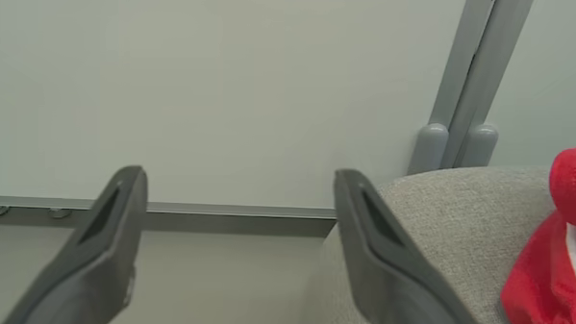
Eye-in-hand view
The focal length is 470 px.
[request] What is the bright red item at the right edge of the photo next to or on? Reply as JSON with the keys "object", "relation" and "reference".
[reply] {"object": "bright red item", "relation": "on or next to", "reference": "rounded grey item"}
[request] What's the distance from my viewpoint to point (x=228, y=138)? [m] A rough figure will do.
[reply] about 0.65 m
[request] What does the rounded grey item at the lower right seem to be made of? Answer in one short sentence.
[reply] It seems to be covered in woven fabric.
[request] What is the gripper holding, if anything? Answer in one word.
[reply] Nothing
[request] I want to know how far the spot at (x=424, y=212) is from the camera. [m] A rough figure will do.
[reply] about 0.35 m
